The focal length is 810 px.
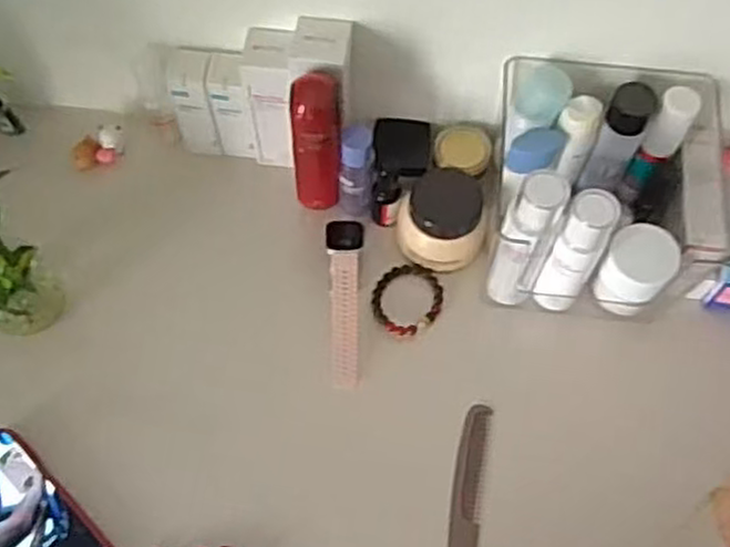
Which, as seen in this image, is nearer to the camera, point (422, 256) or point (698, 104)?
point (698, 104)

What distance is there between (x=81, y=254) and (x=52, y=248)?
1.14 inches

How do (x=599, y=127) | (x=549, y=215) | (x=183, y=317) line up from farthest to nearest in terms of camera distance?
(x=183, y=317) > (x=599, y=127) > (x=549, y=215)

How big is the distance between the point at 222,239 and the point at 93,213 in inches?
5.31

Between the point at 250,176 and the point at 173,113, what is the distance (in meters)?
0.095

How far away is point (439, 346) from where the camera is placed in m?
0.738

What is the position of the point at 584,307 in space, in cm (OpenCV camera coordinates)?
(20.3, 3.1, 75.0)

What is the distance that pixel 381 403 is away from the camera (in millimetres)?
720

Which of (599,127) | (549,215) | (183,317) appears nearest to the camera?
(549,215)

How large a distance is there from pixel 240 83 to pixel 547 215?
292 millimetres

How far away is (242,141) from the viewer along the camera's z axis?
0.799m

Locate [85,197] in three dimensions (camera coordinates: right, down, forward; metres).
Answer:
(-0.281, -0.076, 0.804)

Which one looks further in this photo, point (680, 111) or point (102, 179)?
point (102, 179)

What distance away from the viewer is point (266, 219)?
2.582ft

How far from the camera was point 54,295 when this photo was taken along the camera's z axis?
71.7 cm

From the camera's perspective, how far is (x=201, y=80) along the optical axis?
72.3 cm

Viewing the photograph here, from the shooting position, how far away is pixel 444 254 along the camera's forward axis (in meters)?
0.758

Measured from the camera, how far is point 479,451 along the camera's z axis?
2.257 ft

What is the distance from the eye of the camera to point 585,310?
29.72 inches

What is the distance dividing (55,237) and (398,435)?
0.390 m

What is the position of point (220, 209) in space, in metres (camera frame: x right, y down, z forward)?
(-0.143, -0.063, 0.795)

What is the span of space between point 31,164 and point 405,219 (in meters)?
0.381

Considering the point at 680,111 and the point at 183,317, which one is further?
the point at 183,317
